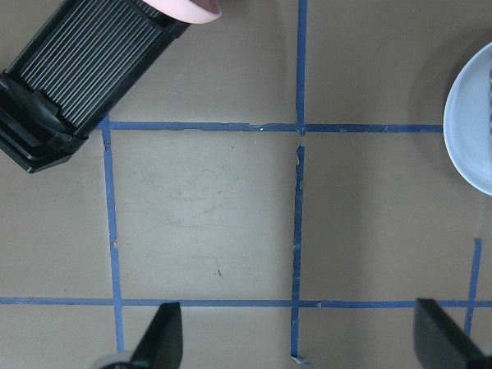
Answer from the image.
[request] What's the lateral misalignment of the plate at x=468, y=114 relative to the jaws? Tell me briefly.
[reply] About 233 mm right, I think.
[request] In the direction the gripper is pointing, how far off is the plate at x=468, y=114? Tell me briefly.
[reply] 317 mm from the fingertips.
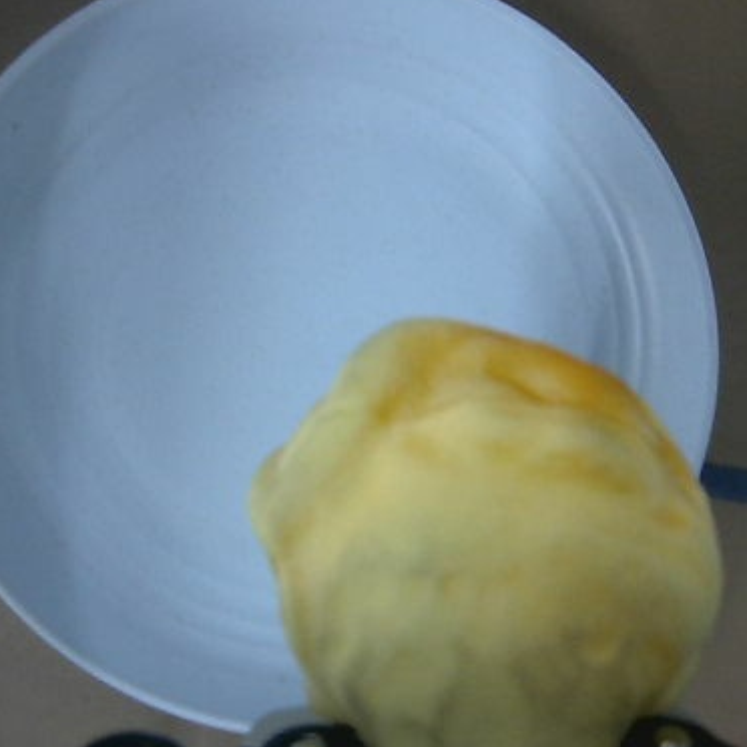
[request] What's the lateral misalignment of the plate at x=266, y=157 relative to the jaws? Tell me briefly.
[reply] About 42 mm left, I think.
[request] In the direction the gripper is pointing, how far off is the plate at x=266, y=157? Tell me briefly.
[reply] 91 mm from the fingertips.
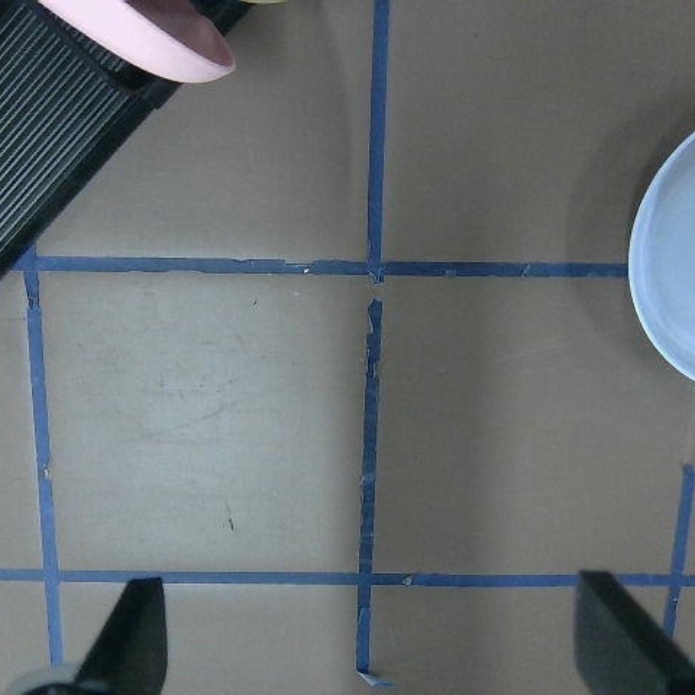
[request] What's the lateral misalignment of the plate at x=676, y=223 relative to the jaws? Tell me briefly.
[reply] About 234 mm right, I think.
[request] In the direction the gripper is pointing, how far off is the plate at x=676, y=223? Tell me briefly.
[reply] 313 mm from the fingertips.
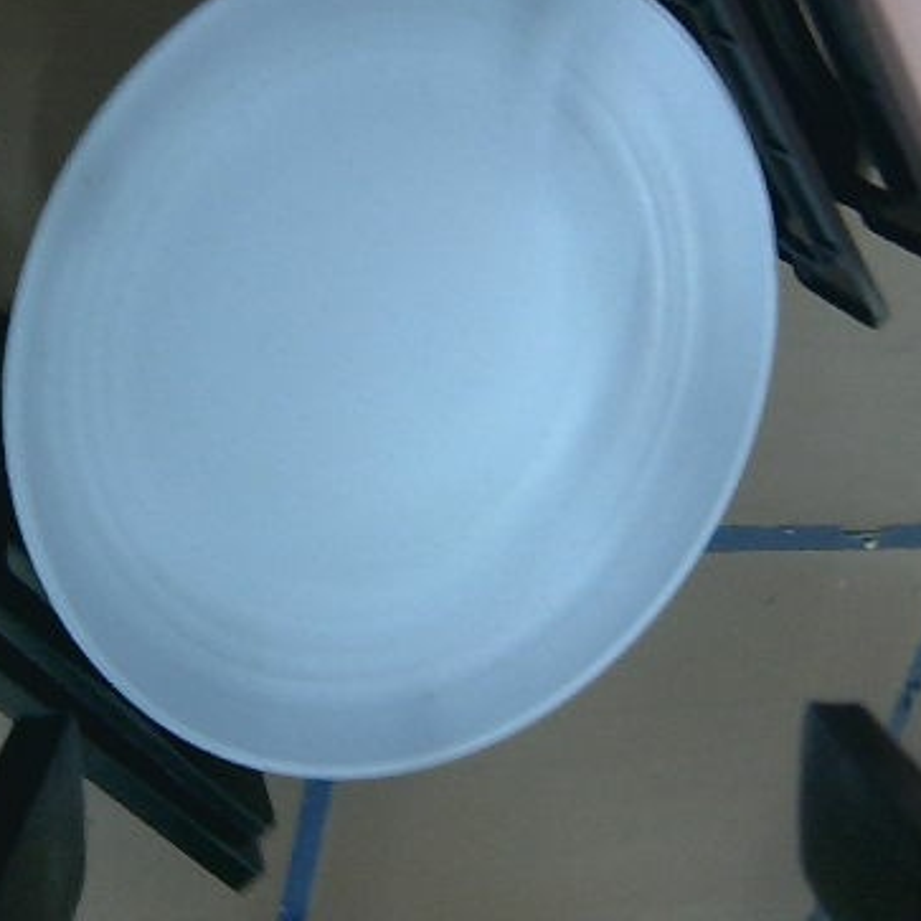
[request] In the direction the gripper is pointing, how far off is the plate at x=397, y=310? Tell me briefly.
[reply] 144 mm from the fingertips.
